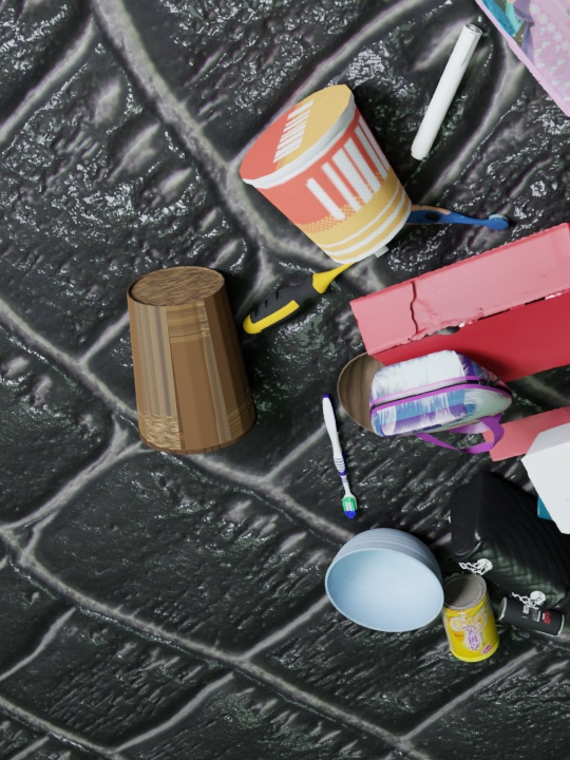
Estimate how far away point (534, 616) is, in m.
1.25
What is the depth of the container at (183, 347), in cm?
104.3
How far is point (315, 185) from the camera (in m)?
0.84
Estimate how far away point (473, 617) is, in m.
1.23
